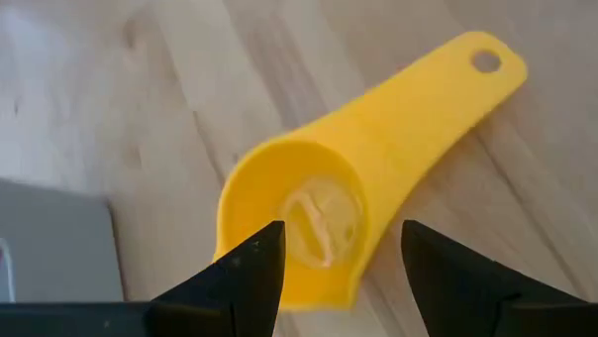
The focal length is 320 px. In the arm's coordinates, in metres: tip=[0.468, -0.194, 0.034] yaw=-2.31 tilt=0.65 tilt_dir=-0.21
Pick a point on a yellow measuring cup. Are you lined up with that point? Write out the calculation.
Yellow measuring cup: at (327, 188)
Spot straight below the gripper: (359, 238)
Gap right in the picture ≈ -0.014 m
Gap up in the picture ≈ 0.021 m
Picture right, in the arm's axes = (cos(yaw), sin(yaw)) = (cos(-2.31), sin(-2.31)) = (-0.674, -0.739)
Picture up, in the arm's axes = (-sin(yaw), cos(yaw)) = (0.739, -0.674)
Move = gap right · picture right + gap up · picture up = -0.014 · (-0.674, -0.739) + 0.021 · (0.739, -0.674) = (0.025, -0.004) m
New position = tip + move = (0.468, -0.194) + (0.025, -0.004) = (0.493, -0.198) m
Length of the move = √(0.025² + (-0.004)²) = 0.025 m
Lined up (within 0.02 m)? 0.025 ≥ 0.02, so no
